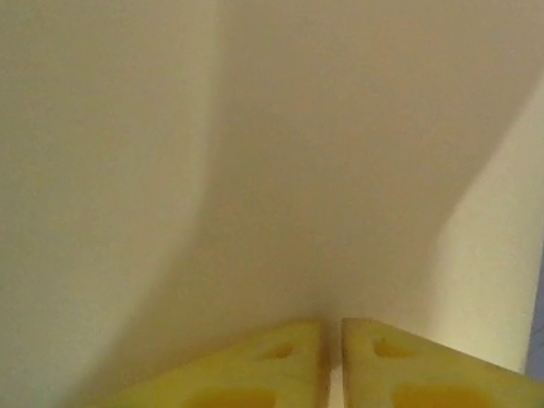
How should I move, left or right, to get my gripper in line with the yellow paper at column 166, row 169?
left
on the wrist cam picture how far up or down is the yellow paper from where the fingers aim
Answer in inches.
up: 1.4 inches
